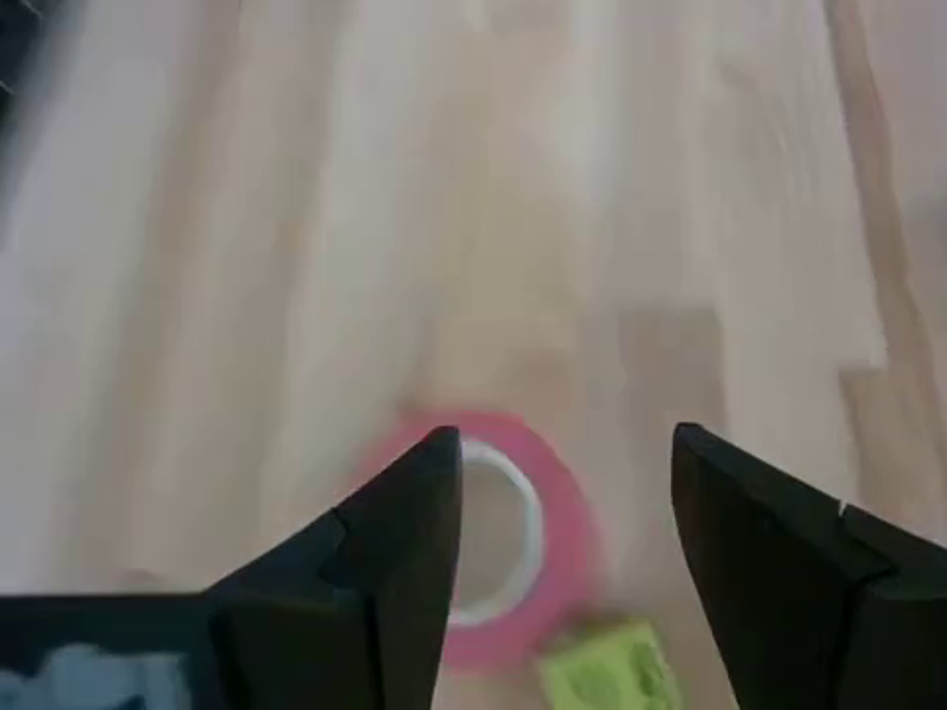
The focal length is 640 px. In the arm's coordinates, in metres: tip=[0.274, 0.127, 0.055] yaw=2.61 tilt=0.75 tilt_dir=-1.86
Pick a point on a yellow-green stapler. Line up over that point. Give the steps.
Yellow-green stapler: pixel (602, 667)
Where the gripper would land: (612, 509)
Offset right in the image: about -0.004 m
Offset up in the image: about -0.037 m
Image right, in the arm's axes = (cos(yaw), sin(yaw)) = (cos(2.61), sin(2.61)) = (-0.862, 0.507)
Image up, in the arm's axes = (-sin(yaw), cos(yaw)) = (-0.507, -0.862)
Move = offset right * image right + offset up * image up = -0.004 * (-0.862, 0.507) + (-0.037) * (-0.507, -0.862) = (0.022, 0.030) m
Goal = tip + move = (0.274, 0.127) + (0.022, 0.030) = (0.296, 0.157) m
Distance to move = sqrt(0.022^2 + 0.030^2) = 0.037 m
Lined up before the move (within 0.02 m)? 0.037 >= 0.02, so no
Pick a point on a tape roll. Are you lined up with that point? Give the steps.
Tape roll: pixel (484, 531)
Where the gripper would land: (612, 509)
Offset right in the image: about -0.034 m
Offset up in the image: about -0.005 m
Image right, in the arm's axes = (cos(yaw), sin(yaw)) = (cos(2.61), sin(2.61)) = (-0.862, 0.507)
Image up, in the arm's axes = (-sin(yaw), cos(yaw)) = (-0.507, -0.862)
Move = offset right * image right + offset up * image up = -0.034 * (-0.862, 0.507) + (-0.005) * (-0.507, -0.862) = (0.032, -0.013) m
Goal = tip + move = (0.274, 0.127) + (0.032, -0.013) = (0.306, 0.114) m
Distance to move = sqrt(0.032^2 + (-0.013)^2) = 0.035 m
Lined up (within 0.02 m)? 0.035 >= 0.02, so no
